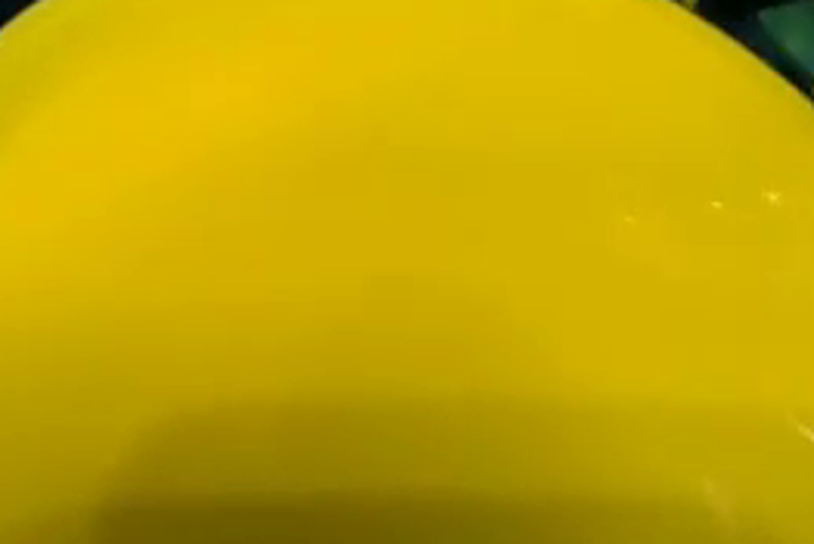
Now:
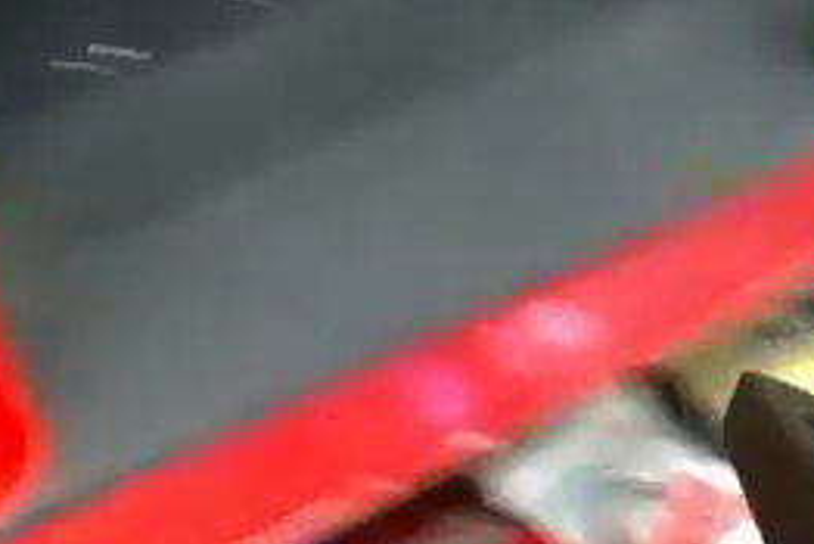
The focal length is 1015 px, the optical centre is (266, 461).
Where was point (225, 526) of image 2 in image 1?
out of view
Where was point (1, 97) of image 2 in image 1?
out of view
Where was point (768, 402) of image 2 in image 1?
on the gripper
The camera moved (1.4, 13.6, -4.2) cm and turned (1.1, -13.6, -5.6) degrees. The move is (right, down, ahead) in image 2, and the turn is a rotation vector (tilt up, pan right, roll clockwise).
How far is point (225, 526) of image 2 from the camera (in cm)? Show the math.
Same point in image 1: out of view, so can't triangulate
Estimated depth ≈ 31.6 cm
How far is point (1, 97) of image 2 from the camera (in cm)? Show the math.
Same point in image 1: out of view, so can't triangulate
Estimated depth ≈ 52.8 cm
